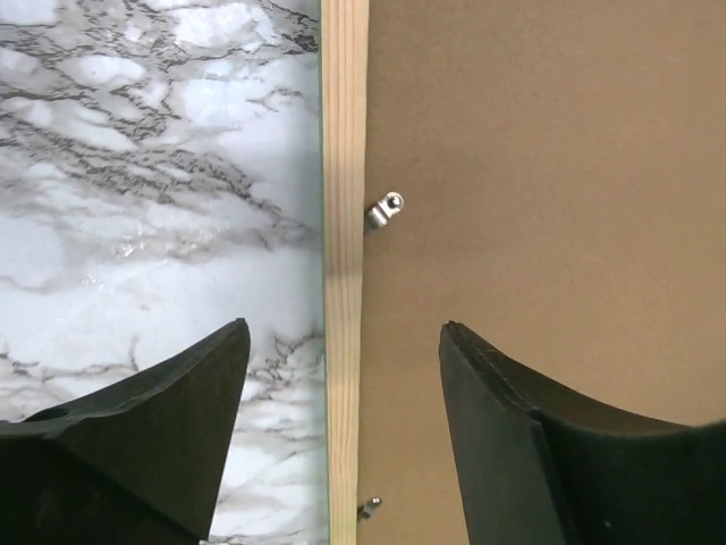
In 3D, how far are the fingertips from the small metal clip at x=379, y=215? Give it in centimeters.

From the fingertips, the distance to the small metal clip at x=379, y=215 comes to 5.2 cm.

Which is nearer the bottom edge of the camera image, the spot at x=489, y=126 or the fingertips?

The fingertips are closer to the bottom edge than the spot at x=489, y=126.

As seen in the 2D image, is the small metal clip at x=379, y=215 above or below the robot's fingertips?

The small metal clip at x=379, y=215 appears above the robot's fingertips in the 2D image.

